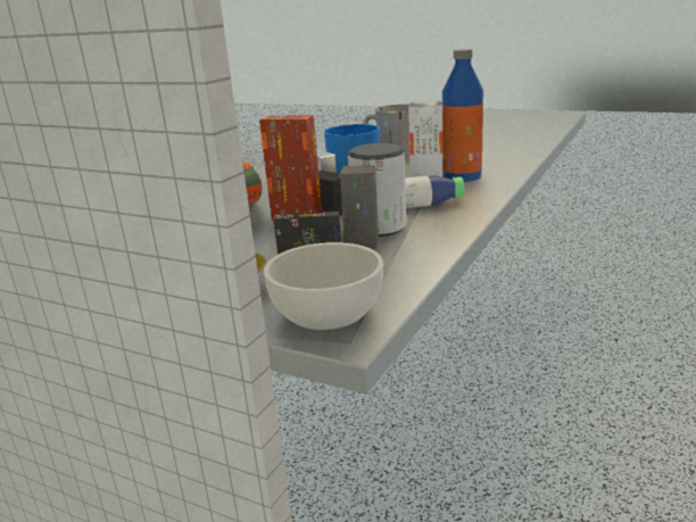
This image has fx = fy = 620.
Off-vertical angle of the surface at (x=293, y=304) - 8 degrees
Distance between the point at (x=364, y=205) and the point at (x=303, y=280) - 15 centimeters
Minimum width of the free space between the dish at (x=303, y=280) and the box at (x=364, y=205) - 11 centimeters
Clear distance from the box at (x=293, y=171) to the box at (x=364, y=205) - 8 centimeters
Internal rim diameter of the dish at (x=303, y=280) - 11 centimeters
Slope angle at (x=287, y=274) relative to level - 76 degrees
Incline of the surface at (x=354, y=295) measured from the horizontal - 86 degrees
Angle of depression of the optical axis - 23 degrees
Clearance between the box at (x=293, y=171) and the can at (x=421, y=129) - 20 centimeters
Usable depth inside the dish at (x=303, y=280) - 5 centimeters
